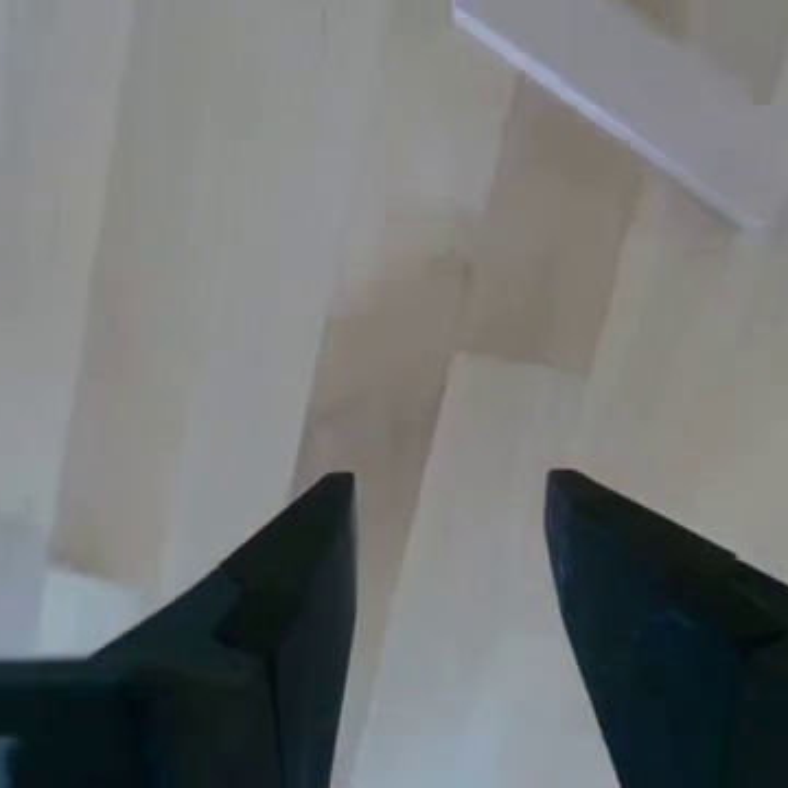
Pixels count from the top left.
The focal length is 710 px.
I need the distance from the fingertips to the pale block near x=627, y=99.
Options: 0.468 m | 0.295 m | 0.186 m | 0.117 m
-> 0.186 m
